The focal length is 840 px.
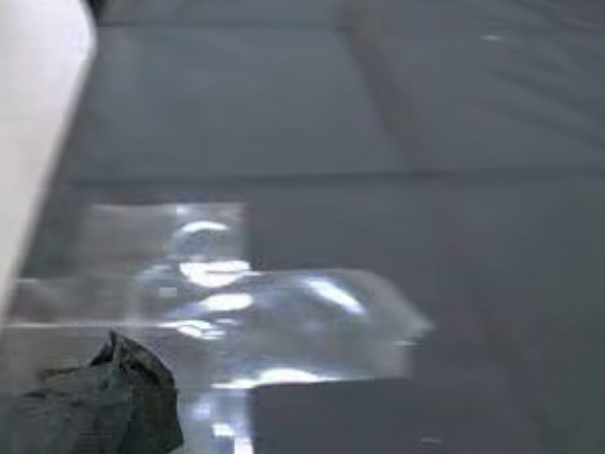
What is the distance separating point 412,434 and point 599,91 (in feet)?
0.891

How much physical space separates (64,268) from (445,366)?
120mm

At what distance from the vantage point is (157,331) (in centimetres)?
23.8

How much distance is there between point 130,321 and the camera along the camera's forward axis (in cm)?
24.1

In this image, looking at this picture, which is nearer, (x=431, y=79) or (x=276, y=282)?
(x=276, y=282)

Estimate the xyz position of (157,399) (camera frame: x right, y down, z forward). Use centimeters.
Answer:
(-1.6, 2.0, 9.8)

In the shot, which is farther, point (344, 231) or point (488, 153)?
point (488, 153)

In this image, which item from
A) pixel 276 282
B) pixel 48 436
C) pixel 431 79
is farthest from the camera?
pixel 431 79

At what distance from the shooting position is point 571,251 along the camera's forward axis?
283mm

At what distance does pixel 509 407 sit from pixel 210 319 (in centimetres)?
8.8

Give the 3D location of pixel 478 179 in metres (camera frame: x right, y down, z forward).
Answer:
(0.070, -0.018, 0.329)

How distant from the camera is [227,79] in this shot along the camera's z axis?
41.2 centimetres

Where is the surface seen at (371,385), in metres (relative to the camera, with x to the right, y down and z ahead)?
(0.019, 0.042, 0.220)

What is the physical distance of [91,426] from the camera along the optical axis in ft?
0.265

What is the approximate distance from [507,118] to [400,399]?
20.5cm

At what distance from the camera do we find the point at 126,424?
0.086 metres

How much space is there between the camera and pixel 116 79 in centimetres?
40.8

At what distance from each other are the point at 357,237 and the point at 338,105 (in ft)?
0.387

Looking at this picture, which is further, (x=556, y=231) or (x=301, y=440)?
(x=556, y=231)

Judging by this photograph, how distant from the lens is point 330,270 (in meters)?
0.270

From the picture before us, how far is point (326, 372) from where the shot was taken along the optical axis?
8.85 inches

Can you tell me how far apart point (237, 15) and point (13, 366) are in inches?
12.77

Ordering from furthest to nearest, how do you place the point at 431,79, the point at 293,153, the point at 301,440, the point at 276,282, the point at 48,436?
the point at 431,79 → the point at 293,153 → the point at 276,282 → the point at 301,440 → the point at 48,436
